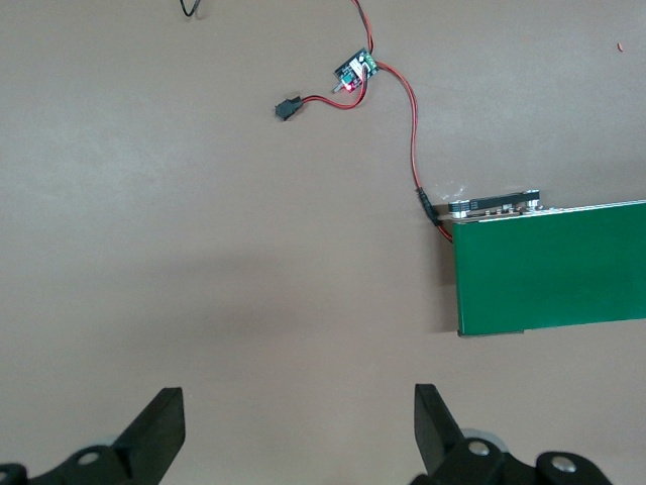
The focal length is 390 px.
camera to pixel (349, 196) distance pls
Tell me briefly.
It's about 55.5 centimeters away.
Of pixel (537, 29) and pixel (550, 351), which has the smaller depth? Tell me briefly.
I'd say pixel (537, 29).
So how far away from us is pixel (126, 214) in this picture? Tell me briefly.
57.9 centimeters, roughly.
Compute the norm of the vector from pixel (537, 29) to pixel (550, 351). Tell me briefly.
That's roughly 44.7 centimeters.
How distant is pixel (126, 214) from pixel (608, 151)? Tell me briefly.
Approximately 68.5 centimeters.
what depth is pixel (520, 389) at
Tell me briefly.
It's roughly 59.2 centimeters from the lens.
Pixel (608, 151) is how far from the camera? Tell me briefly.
52.3 centimeters.
